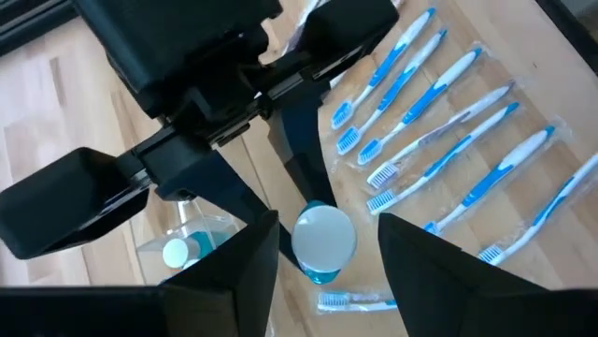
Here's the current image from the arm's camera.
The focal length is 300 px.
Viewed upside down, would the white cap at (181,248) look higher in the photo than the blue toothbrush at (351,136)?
Yes.
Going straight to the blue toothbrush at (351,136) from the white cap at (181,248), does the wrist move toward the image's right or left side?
Right.
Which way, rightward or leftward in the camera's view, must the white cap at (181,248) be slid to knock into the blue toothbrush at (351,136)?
Rightward.
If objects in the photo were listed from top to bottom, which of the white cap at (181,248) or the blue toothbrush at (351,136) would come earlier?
The blue toothbrush.
